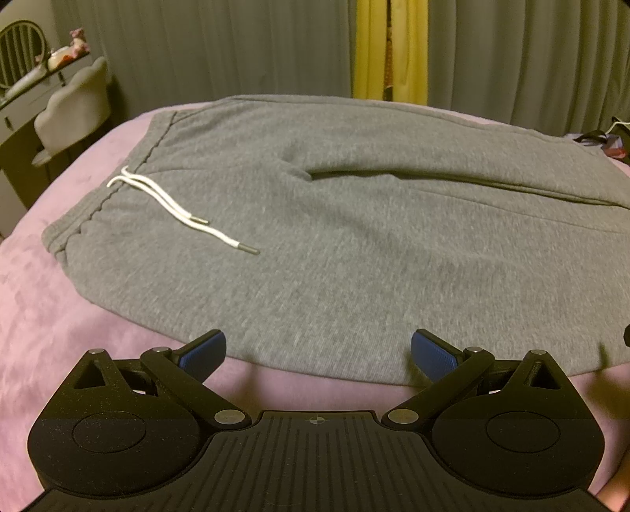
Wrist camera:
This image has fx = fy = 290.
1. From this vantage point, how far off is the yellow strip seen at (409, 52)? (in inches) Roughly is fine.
Its depth is about 31 in.
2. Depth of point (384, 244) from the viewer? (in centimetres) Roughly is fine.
Its depth is about 24 cm.
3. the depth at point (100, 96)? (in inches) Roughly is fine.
About 35 in.
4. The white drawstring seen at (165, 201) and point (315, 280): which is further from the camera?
I think the white drawstring seen at (165, 201).
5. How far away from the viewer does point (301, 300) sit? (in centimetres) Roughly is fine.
The depth is 21 cm.
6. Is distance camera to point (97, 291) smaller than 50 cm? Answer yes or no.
yes
